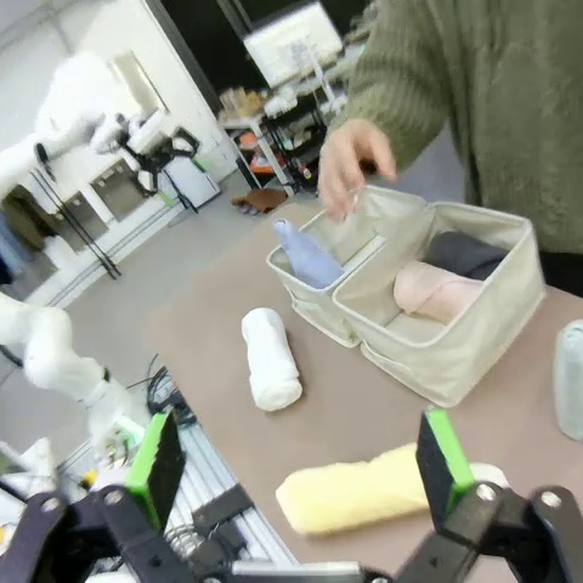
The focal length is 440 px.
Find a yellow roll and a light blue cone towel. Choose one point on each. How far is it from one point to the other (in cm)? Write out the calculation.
Yellow roll: at (368, 491), depth ~ 50.0 cm
Light blue cone towel: at (307, 256), depth ~ 83.2 cm
Offset in the image plane ~ 32.2 cm
Depth offset = 83.2 - 50.0 = 33.2 cm
Straight-line distance = sqrt(offset in the image plane**2 + depth offset**2) = sqrt(32.2**2 + 33.2**2) = 46.3 cm
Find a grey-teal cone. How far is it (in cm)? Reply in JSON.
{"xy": [581, 375], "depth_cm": 40.1}
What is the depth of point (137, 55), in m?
3.75
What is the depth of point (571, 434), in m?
0.47
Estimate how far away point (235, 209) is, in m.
3.83
